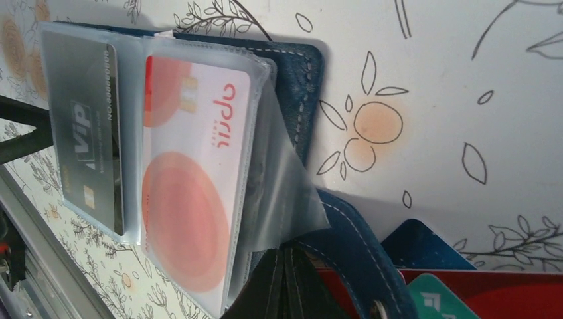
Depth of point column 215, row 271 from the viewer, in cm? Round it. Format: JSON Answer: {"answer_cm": 10}
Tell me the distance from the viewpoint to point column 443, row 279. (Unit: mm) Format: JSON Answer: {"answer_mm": 73}
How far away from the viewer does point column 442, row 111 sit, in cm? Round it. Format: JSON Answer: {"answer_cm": 7}
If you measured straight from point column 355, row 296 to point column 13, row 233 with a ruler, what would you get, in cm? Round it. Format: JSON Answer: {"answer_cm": 33}
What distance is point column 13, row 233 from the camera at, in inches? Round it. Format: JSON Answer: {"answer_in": 10}
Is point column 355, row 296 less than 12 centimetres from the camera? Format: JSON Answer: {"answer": true}
